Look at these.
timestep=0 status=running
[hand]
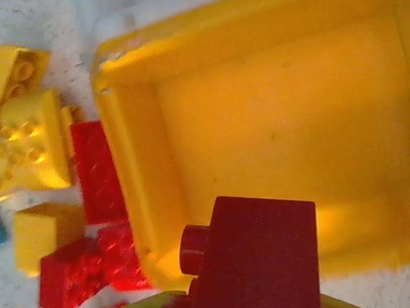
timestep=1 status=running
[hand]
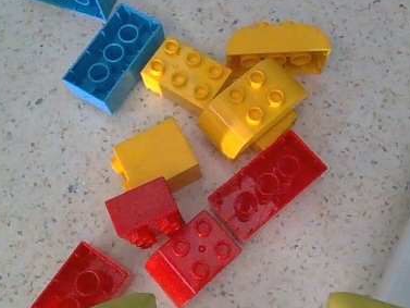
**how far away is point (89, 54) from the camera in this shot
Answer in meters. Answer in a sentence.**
In this image, the depth of point (89, 54) is roughly 0.269 meters.

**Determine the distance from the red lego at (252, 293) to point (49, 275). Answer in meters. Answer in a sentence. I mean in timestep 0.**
The segment joining the red lego at (252, 293) and point (49, 275) has a length of 0.215 meters.

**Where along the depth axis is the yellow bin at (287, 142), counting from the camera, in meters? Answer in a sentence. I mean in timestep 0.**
Relative to the camera, the yellow bin at (287, 142) sits at a depth of 0.243 meters.

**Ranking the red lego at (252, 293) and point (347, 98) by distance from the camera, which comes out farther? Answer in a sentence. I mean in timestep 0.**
Of the red lego at (252, 293) and point (347, 98), the more distant from the viewpoint is point (347, 98).

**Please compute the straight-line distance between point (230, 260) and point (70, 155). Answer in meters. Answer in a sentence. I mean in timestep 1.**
A straight line from point (230, 260) to point (70, 155) would be 0.121 meters long.

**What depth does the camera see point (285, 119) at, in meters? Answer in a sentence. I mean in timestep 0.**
The range from the camera to point (285, 119) is 0.242 meters.

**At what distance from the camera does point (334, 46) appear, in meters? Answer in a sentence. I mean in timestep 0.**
In camera coordinates, point (334, 46) has a depth of 0.229 meters.

